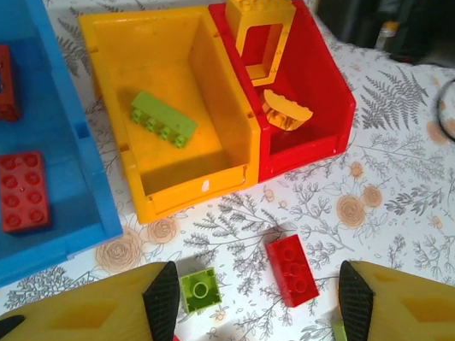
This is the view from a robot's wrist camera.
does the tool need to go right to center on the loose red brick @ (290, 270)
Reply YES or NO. YES.
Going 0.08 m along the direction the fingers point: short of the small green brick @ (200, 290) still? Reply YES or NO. YES.
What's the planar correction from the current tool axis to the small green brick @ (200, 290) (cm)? 4.9 cm to the left / 16.6 cm down.
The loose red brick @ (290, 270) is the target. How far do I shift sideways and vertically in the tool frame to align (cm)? 3.5 cm to the right / 17.5 cm down.
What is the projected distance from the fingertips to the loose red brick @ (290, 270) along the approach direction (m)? 0.177 m.
